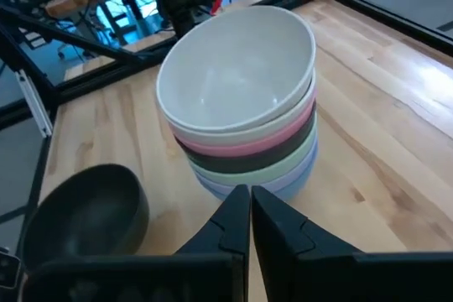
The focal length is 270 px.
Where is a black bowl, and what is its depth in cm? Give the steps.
Position in the image: (89, 221)
Endpoints: (28, 224), (147, 203)
Apparent span = √((147 - 28)² + (224 - 203)²) = 121 px
Real span ≈ 15.0 cm
Distance from the camera = focal length × real span / apparent span = 270 × 15.0 / 121 = 33.5 cm
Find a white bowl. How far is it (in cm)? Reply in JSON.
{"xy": [236, 71], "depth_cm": 29.6}
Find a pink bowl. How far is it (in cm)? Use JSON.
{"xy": [221, 151], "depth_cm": 22.6}
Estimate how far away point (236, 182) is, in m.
0.253
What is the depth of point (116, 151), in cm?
48.9
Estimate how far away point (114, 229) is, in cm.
35.8
